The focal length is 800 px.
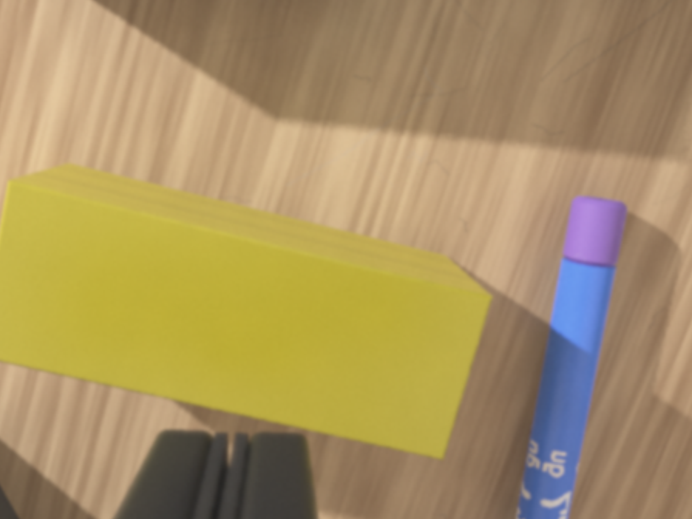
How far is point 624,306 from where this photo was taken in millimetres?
183

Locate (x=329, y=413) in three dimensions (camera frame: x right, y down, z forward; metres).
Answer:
(-0.003, 0.027, 0.140)

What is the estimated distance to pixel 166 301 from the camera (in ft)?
0.44

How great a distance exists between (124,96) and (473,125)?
7.4 centimetres

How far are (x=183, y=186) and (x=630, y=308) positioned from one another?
10.4cm

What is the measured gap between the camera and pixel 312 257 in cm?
13.4

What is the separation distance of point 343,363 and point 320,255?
19 mm

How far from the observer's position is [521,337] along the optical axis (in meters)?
0.18

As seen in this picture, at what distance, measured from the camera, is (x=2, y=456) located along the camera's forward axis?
17.7 centimetres

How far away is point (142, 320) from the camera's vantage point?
0.439ft

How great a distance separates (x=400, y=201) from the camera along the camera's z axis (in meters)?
0.17

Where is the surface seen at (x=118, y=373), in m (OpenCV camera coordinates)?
(-0.039, 0.019, 0.135)

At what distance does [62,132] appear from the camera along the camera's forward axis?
165mm
